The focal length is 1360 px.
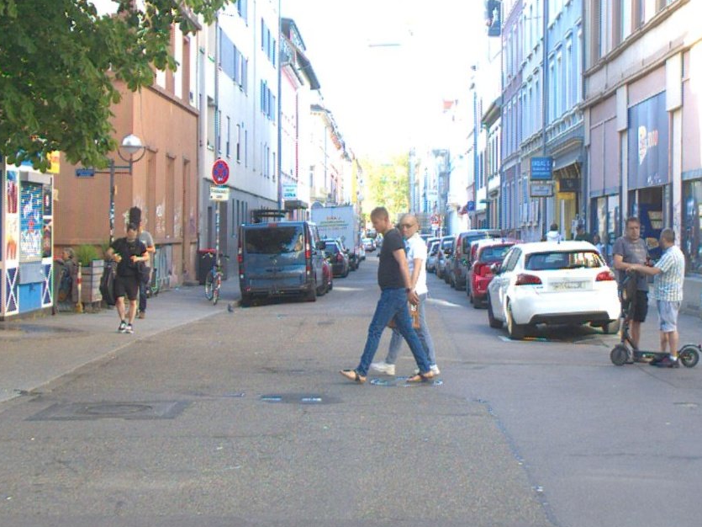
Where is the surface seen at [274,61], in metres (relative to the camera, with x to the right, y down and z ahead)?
(-4.06, -10.29, 72.72)

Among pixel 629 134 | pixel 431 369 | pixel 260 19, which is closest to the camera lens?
pixel 431 369

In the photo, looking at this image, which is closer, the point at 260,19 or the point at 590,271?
the point at 590,271

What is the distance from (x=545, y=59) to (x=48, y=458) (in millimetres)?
41244

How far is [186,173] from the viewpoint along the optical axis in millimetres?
40966

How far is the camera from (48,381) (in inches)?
582

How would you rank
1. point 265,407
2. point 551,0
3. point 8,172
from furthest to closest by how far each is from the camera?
point 551,0
point 8,172
point 265,407

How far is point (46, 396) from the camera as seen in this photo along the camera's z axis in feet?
44.8

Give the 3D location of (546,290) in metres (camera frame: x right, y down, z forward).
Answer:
(3.07, 0.41, 21.27)

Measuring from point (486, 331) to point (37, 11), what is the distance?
885 cm

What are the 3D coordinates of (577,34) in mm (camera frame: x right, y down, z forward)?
(6912, -6670, 41028)

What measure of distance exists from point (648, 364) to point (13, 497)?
10354mm

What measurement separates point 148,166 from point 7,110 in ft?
47.7

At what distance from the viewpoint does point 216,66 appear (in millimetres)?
47075

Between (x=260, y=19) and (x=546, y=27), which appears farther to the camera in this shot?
(x=260, y=19)

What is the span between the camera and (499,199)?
235 ft

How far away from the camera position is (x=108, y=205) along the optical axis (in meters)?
32.5

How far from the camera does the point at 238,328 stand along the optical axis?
75.6 ft

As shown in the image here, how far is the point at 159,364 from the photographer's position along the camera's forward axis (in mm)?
16560

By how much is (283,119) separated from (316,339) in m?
57.7

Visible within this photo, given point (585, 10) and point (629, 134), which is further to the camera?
point (585, 10)

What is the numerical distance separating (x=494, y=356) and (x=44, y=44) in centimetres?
758

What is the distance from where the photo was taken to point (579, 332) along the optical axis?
73.7 feet
